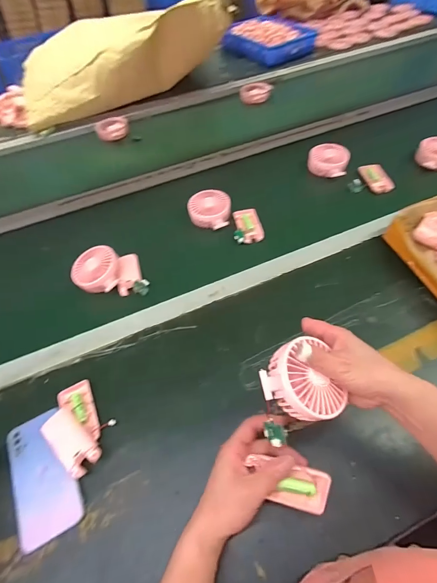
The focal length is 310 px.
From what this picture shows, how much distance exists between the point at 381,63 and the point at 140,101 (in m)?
0.88

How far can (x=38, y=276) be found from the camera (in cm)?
57.9

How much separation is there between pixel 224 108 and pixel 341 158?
1.668 feet

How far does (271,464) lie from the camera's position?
1.153 ft

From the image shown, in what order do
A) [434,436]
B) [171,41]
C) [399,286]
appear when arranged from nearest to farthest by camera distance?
[434,436], [399,286], [171,41]

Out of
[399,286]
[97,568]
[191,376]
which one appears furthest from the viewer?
[399,286]

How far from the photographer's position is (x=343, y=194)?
855 mm

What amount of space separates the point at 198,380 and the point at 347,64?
1.24 metres

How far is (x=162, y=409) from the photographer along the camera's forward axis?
18.91 inches

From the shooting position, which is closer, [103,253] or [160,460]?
[160,460]

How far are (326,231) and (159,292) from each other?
51.6cm

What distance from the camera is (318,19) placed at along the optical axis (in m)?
1.46

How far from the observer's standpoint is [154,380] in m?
0.51

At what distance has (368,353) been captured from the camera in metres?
0.34

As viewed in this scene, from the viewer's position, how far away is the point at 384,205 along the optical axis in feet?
2.62

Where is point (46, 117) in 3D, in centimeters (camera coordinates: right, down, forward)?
(-52.3, -52.9, 95.7)

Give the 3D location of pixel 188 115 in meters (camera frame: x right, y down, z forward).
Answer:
(-0.095, -0.557, 0.993)

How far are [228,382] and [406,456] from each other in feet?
0.84

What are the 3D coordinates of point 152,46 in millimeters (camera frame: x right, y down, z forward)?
(-194, -720, 924)

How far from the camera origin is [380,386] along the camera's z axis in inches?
12.85

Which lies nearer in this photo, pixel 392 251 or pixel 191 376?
pixel 191 376

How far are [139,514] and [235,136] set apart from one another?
1.13 metres

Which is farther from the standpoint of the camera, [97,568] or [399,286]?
[399,286]
